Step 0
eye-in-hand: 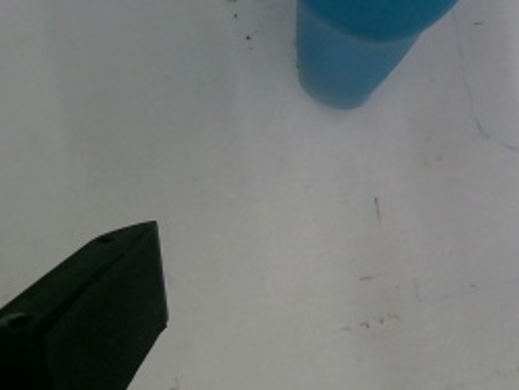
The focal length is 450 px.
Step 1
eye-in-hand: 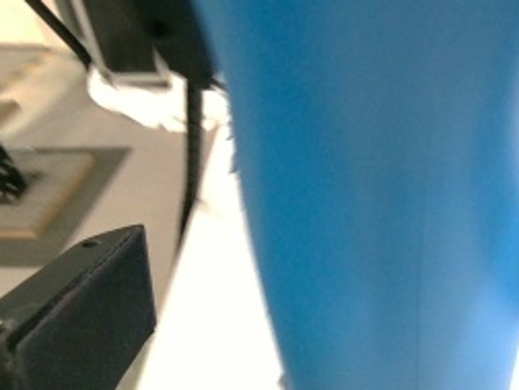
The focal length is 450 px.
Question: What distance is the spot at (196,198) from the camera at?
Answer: ~35.8 cm

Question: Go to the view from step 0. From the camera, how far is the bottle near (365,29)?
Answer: ~10.2 cm

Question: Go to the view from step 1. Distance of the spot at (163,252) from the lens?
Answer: ~124.4 cm

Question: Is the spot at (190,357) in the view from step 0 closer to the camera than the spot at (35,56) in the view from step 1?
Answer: Yes

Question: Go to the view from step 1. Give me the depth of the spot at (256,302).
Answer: ~26.7 cm

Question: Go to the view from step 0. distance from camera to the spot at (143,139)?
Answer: ~26.2 cm

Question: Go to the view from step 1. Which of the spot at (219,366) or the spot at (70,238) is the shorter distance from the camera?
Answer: The spot at (219,366)

